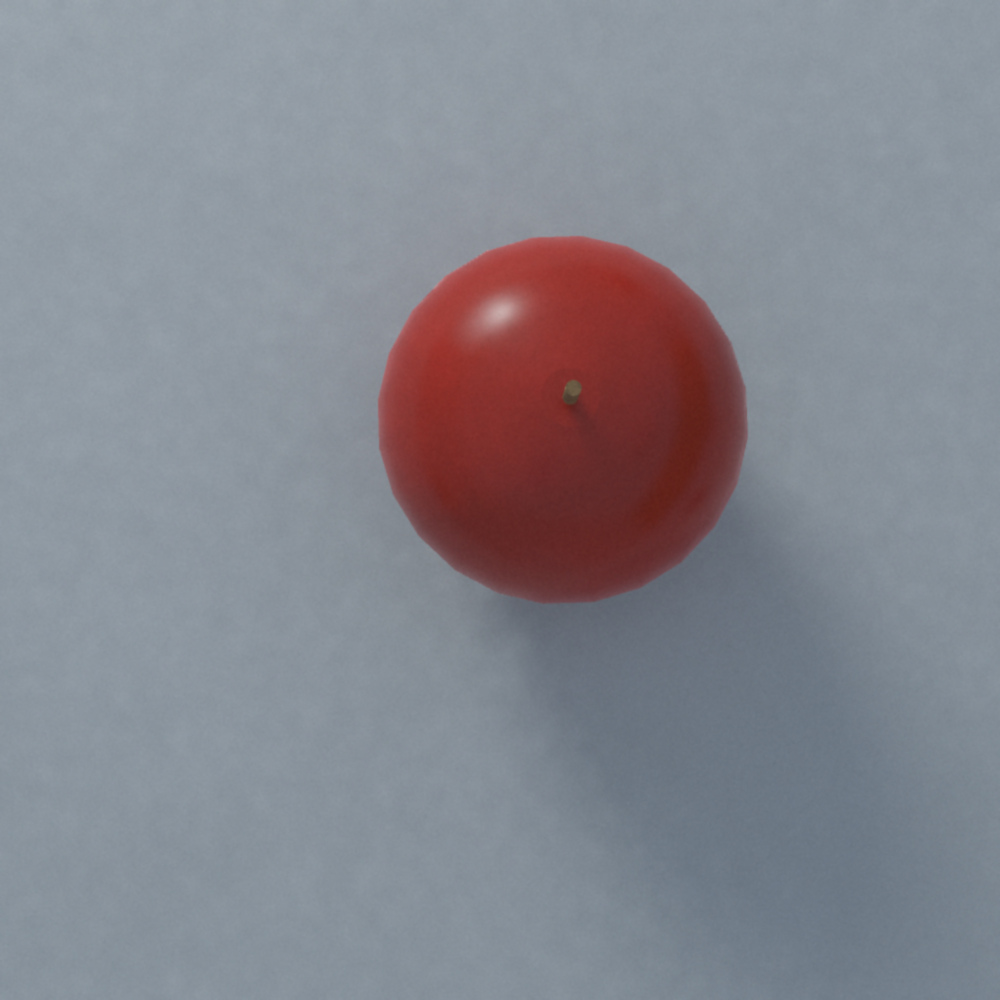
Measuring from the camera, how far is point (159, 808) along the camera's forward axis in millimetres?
300

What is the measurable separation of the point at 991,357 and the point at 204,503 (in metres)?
0.165

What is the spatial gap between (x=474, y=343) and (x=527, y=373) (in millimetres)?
11

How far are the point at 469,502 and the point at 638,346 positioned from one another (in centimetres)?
3.8

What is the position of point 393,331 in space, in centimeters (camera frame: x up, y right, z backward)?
(3.5, -2.2, -30.7)

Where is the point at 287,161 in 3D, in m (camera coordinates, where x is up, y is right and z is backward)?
(0.070, -0.044, -0.309)

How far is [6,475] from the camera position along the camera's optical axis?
0.304 metres

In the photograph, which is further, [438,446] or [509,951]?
[509,951]

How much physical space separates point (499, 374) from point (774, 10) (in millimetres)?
121

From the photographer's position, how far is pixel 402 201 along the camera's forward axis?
309 millimetres

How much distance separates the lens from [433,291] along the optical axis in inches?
10.49

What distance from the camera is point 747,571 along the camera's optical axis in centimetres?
30.3

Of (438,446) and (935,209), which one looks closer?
(438,446)

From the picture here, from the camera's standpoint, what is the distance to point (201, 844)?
11.77 inches

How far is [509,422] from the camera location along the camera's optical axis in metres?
0.244

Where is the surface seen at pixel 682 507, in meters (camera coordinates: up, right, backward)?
(-0.001, 0.031, -0.252)

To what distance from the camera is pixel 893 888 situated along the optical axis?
299 millimetres

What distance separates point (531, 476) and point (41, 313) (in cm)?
12.3

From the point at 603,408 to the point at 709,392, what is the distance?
0.021 m

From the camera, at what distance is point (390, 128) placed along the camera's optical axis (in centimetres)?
31.0

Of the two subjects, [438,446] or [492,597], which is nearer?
[438,446]
